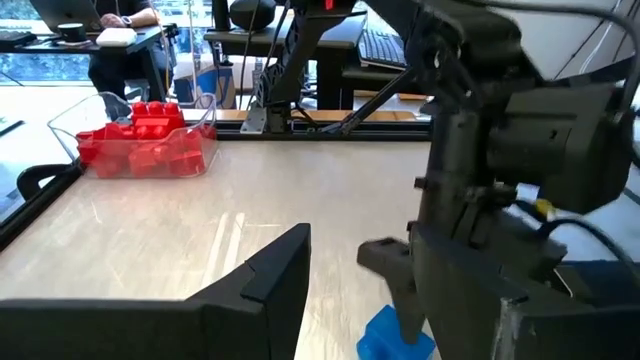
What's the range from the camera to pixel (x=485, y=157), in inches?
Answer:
9.3 inches.
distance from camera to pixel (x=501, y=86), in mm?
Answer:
228 millimeters.
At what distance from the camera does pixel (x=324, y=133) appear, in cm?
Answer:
72.9 centimeters.
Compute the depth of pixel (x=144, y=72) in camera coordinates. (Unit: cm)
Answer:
210.4 centimeters.
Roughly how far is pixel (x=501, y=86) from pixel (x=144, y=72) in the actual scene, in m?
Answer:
2.373 meters.
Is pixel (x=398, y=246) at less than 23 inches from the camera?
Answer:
Yes.
